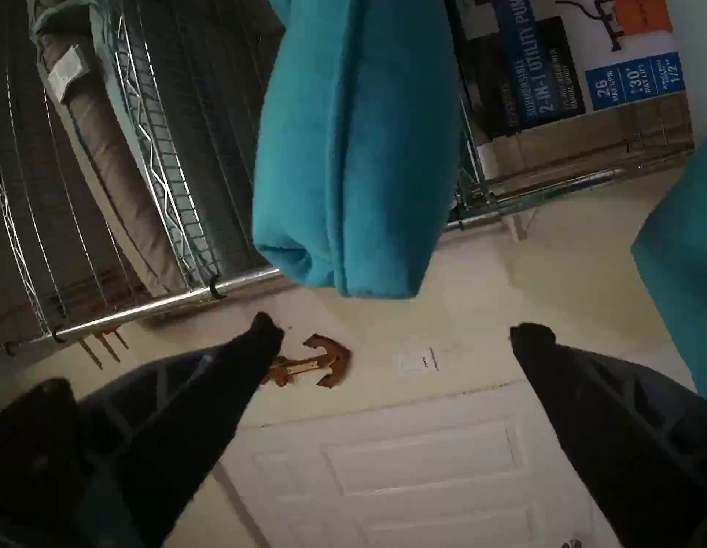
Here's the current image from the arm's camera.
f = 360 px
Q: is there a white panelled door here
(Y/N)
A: Y
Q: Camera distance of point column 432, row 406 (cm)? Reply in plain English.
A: From the look of it, point column 432, row 406 is 101.9 centimetres from the camera.
